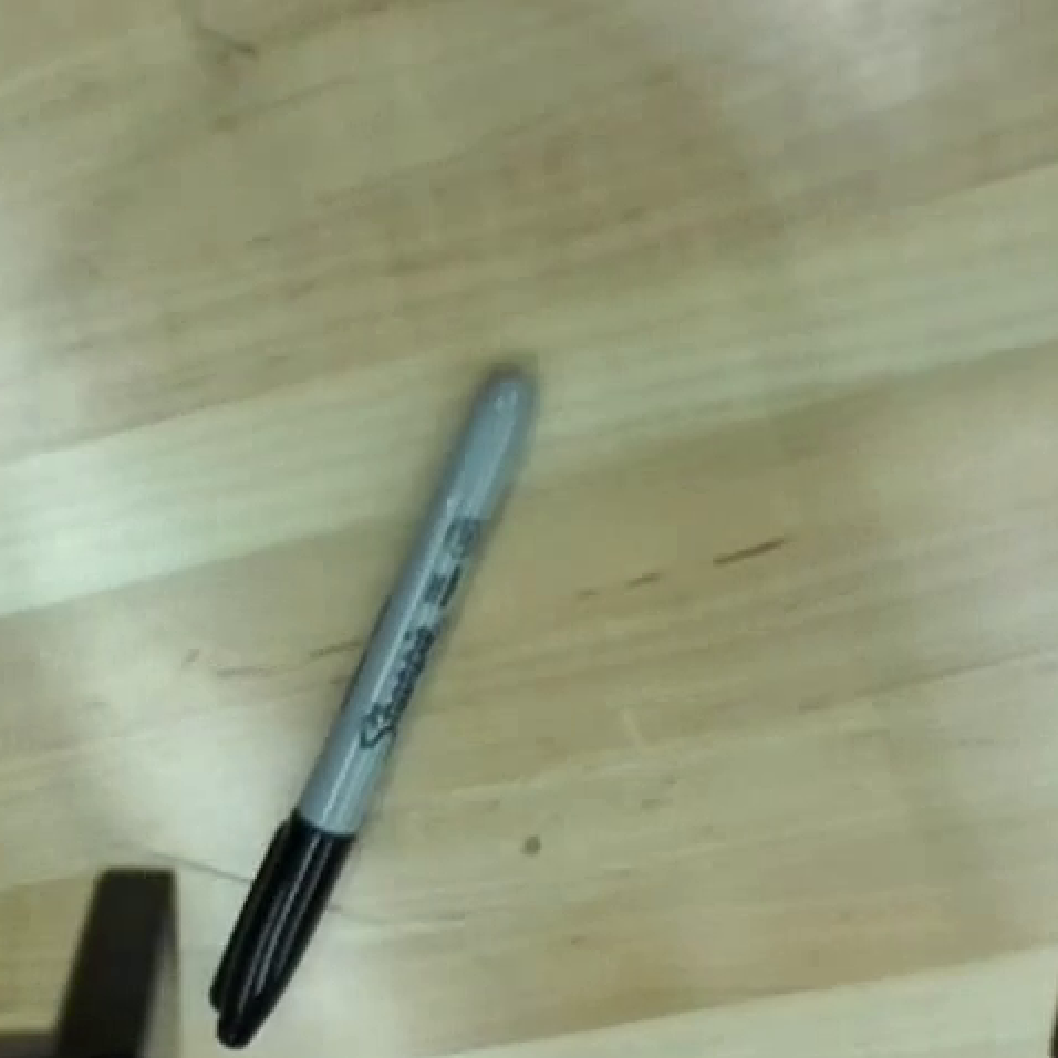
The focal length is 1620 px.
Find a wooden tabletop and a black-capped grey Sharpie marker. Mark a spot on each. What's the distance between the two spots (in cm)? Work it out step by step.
Wooden tabletop: pixel (1012, 689), depth ≈ 27.1 cm
Black-capped grey Sharpie marker: pixel (379, 698), depth ≈ 28.2 cm
Gap across the image ≈ 10.5 cm
Depth gap = 28.2 − 27.1 = 1.1 cm
Total distance = √(gap across the image² + depth gap²) = √(10.5² + 1.1²) = 10.6 cm
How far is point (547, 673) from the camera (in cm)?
28.2
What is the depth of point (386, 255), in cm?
26.6
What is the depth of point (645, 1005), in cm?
29.9
